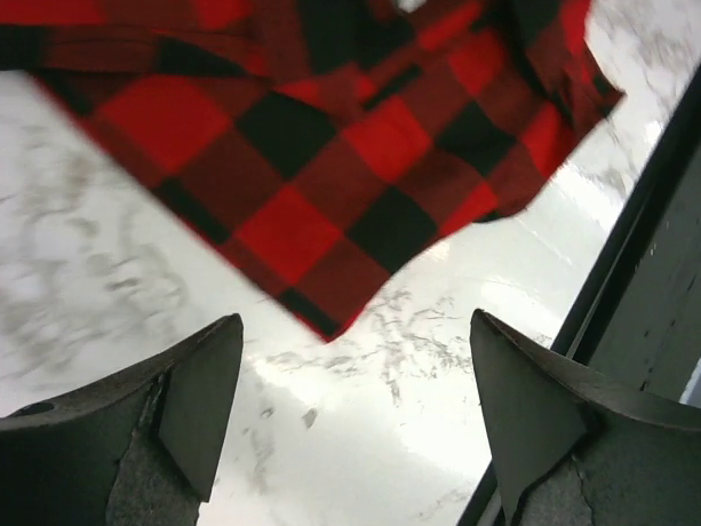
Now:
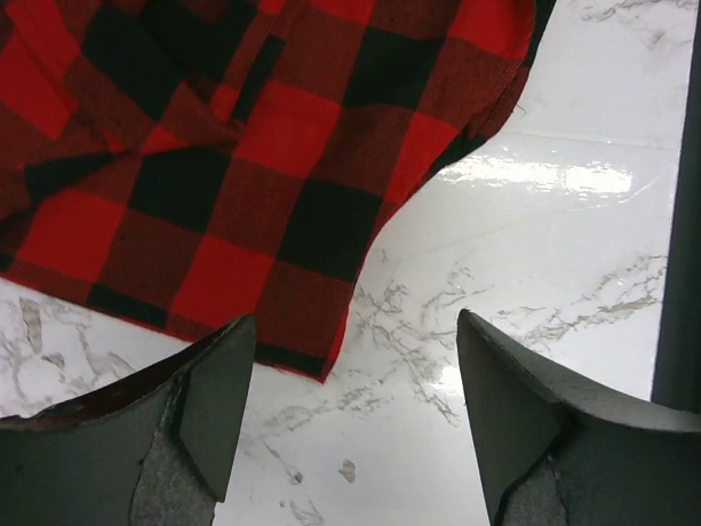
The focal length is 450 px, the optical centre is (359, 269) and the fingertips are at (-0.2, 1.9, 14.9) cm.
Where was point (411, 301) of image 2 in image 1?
[409, 306]
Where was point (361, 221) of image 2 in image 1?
[416, 236]
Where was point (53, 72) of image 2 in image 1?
out of view
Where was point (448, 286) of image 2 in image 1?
[436, 306]
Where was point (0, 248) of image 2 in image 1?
[85, 90]
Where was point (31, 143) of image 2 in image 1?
[181, 18]
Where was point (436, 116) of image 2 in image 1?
[494, 190]
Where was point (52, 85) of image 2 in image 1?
out of view
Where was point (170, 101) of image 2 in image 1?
[337, 68]
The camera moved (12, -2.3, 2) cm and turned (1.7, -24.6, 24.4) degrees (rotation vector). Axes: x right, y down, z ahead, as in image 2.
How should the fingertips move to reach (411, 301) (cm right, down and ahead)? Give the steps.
In image 1: (409, 306)
Lens distortion: small
Without the rotation = (409, 306) rotated by (-1.7, 24.6, -24.4) degrees = (639, 253)
Disparity in x = 639 - 411 = 228 px
Pixels from centre = 639 - 359 = 280 px
Depth = (focal length * move right - pixels from centre * move ahead) / disparity = (450 * 12 - 280 * 2) / 228 = (5400 - 560) / 228 = 4840 / 228 = 21.2 cm
Right of the camera = (x - centre x) * depth / focal length = (411 - 359) * 21.2 / 450 = 2.4 cm
Down from the camera = (y - centre y) * depth / focal length = (301 - 269) * 21.2 / 450 = 1.5 cm
Offset = (right, down, depth) - fingertips = (2.4, 1.5, 21.2) - (-0.2, 1.9, 14.9) = (2.6, -0.4, 6.3) cm
Between the fingers? no
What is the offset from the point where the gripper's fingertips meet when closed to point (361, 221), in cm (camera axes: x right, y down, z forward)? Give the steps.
In image 1: (416, 236)
Lens distortion: small
Without the rotation = (416, 236) rotated by (-1.7, 24.6, -24.4) degrees = (610, 176)
Disparity in x = 610 - 361 = 249 px
Pixels from centre = 610 - 359 = 251 px
Depth = (focal length * move right - pixels from centre * move ahead) / disparity = (450 * 12 - 251 * 2) / 249 = (5400 - 502) / 249 = 4898 / 249 = 19.7 cm
Right of the camera = (x - centre x) * depth / focal length = (361 - 359) * 19.7 / 450 = 0.1 cm
Down from the camera = (y - centre y) * depth / focal length = (221 - 269) * 19.7 / 450 = -2.1 cm
Offset = (right, down, depth) - fingertips = (0.1, -2.1, 19.7) - (-0.2, 1.9, 14.9) = (0.3, -4.0, 4.8) cm
Between the fingers? no
